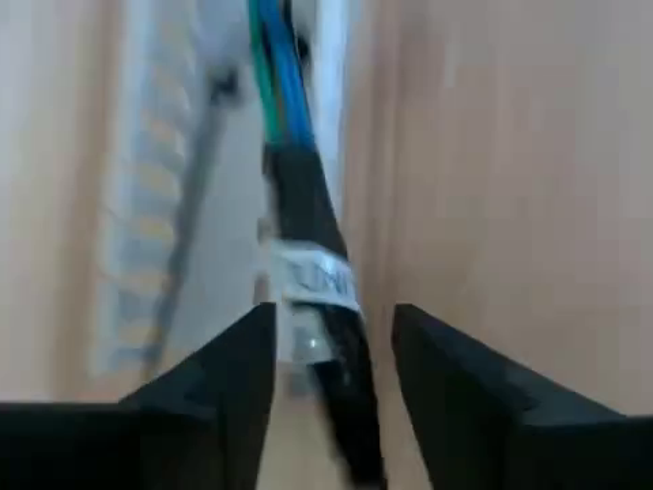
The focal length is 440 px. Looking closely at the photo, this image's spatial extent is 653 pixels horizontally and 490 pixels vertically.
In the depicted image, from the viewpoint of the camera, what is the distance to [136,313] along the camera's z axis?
154mm

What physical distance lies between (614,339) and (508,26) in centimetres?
10.0

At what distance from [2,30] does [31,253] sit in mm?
98

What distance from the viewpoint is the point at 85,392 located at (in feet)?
0.51

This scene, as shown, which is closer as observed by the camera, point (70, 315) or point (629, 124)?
point (629, 124)

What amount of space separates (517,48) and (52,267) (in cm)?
18.1

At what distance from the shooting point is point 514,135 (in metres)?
0.14

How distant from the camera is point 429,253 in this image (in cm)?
14.0

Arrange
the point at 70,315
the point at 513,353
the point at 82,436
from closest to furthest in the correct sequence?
the point at 82,436 < the point at 513,353 < the point at 70,315

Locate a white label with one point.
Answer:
[313, 278]

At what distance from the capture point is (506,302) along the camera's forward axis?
0.445 feet

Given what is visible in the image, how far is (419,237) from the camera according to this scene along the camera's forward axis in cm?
14.1

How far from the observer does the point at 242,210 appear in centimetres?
15.2

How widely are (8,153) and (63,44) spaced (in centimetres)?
5.0

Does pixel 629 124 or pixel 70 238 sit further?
pixel 70 238

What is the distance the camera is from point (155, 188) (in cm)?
15.8

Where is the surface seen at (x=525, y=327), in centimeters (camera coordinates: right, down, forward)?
(5.9, 2.4, 13.4)

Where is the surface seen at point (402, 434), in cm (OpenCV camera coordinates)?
(2.3, 5.8, 13.6)
